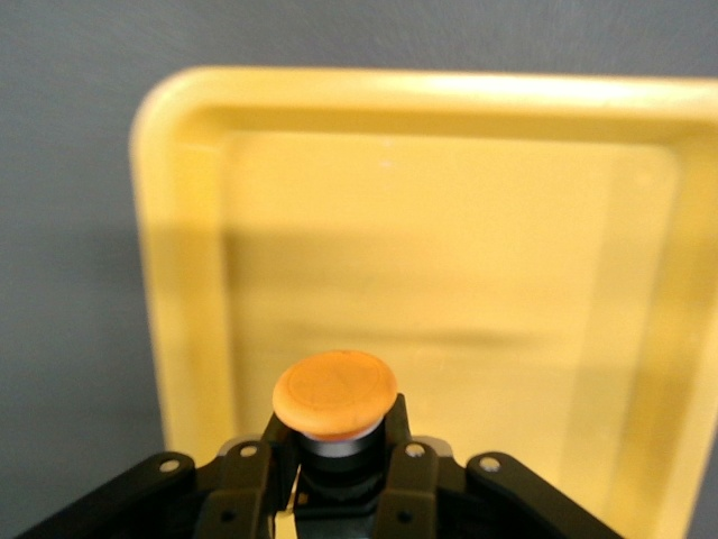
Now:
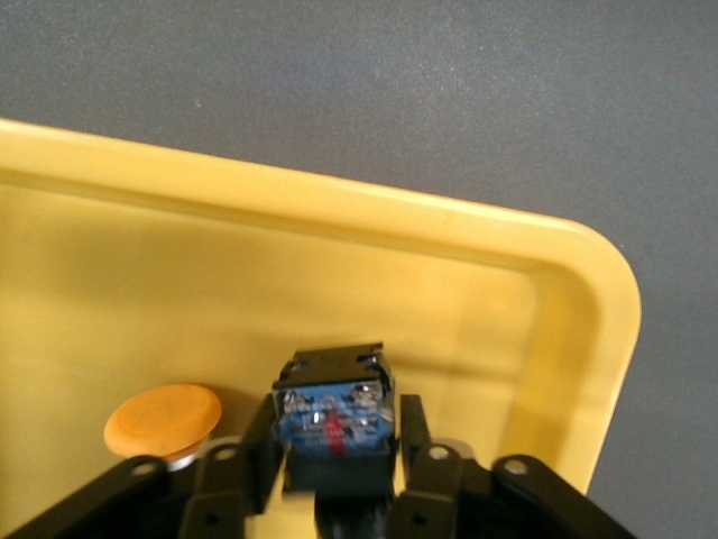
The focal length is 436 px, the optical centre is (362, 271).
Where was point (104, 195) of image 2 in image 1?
[317, 128]
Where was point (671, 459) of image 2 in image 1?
out of view
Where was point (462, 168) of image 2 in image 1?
[603, 64]
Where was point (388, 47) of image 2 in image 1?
out of view
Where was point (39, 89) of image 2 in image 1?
[260, 54]
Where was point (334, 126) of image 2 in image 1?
[491, 45]
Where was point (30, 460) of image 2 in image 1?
[268, 350]
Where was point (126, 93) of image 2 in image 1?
[323, 45]
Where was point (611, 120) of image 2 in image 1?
out of view
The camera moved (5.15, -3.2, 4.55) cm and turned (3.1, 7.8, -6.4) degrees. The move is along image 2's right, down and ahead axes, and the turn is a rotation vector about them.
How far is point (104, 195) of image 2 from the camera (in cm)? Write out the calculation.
In image 1: (317, 128)
Lens distortion: small
With the camera's turn undone = (317, 128) rotated by (-3.1, -7.8, 6.4) degrees = (272, 144)
Parallax in x = 272 - 104 = 168 px
Pixels from centre = 272 - 362 = -90 px
Depth = (focal length * move right - pixels from centre * move ahead) / parallax = (436 * 5.15 - (-90) * 4.55) / 168 = (2245.4 - (-409.5)) / 168 = 2654.9 / 168 = 15.8 cm
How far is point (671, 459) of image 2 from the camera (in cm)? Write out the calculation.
In image 1: out of view, so can't triangulate
Depth: about 19.8 cm
